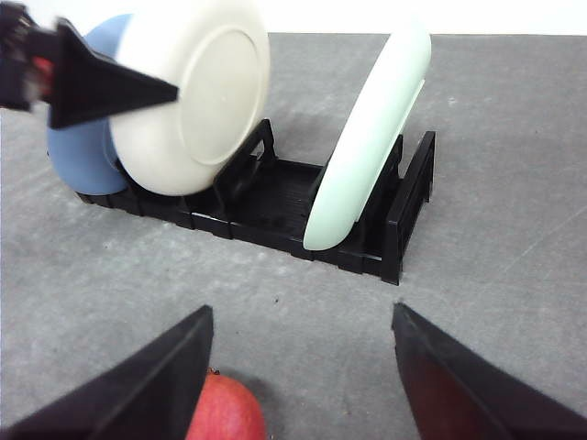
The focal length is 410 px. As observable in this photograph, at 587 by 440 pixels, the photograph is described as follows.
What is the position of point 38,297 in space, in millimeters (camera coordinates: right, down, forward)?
(-263, 79, 417)

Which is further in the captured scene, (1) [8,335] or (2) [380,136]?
(1) [8,335]

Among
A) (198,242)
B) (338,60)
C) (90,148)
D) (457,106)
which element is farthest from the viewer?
(338,60)

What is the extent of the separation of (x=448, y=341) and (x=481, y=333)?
0.25 meters

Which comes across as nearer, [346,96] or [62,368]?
[62,368]

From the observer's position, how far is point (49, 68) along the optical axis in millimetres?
252

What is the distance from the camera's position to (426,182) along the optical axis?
400 millimetres

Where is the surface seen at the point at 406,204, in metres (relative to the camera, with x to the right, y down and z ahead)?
(0.083, -0.011, 0.326)

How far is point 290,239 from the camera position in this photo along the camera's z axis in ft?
1.27

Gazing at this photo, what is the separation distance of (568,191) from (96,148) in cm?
44.9

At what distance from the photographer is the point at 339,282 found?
370 mm

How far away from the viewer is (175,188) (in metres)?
0.35

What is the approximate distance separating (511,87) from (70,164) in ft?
1.68

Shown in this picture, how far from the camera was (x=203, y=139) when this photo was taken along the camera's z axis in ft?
1.13

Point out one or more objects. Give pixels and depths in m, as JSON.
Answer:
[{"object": "fruit", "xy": [225, 407], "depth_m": 0.245}]

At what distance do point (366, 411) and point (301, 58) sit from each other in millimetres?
558

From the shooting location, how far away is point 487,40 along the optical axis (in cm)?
61.3

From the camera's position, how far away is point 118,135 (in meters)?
0.31
